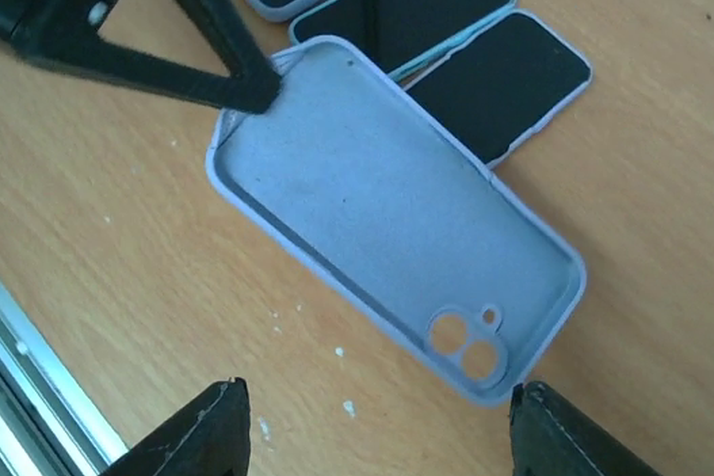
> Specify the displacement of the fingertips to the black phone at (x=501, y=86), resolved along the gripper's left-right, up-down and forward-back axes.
right by 7.8 cm, up by 0.1 cm and forward by 27.6 cm
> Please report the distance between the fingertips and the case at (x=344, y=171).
12.5 cm
